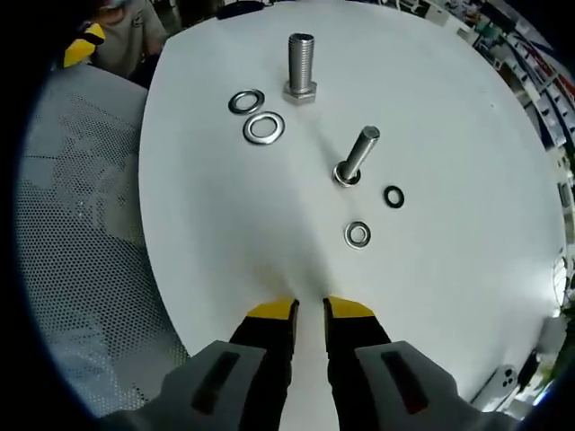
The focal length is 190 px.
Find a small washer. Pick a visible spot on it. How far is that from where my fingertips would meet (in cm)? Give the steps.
Where the fingertips would meet: pixel (318, 292), depth ≈ 12.8 cm
Small washer: pixel (358, 234), depth ≈ 13.1 cm
Forward = object depth − fingertip depth = 13.1 − 12.8 = 0.3 cm
Right of the fingertips ≈ 2.8 cm
Down from the fingertips ≈ -4.1 cm
Total distance = √(forward² + right² + down²) = √(0.3² + 2.8² + (-4.1)²) = 5.0 cm
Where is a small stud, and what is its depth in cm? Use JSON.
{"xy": [358, 154], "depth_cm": 10.0}
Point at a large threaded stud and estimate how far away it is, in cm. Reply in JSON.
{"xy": [301, 65], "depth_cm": 11.3}
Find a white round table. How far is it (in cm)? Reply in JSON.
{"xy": [431, 108], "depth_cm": 16.2}
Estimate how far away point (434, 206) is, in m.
0.137
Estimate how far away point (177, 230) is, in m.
0.128
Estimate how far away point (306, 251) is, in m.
0.127
